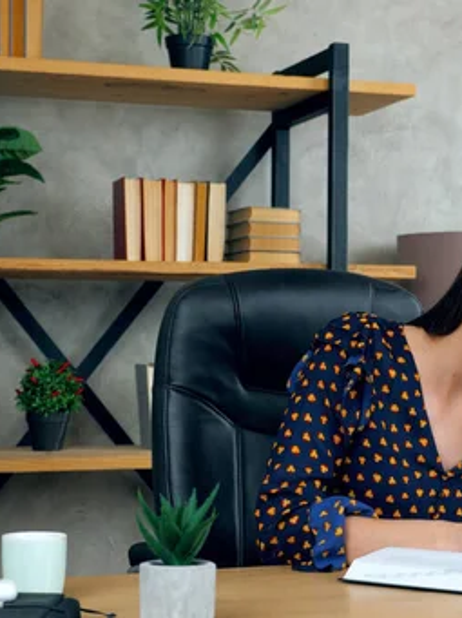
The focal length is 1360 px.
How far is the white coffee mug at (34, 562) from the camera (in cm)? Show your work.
Edge pixels: (1, 562), (67, 562)
Actual size ≈ 6.6 cm
Size in pixels = 67 - 1 = 66 px
Depth = focal length * actual size / size in pixels = 1360 * 6.6 / 66 = 136.0 cm
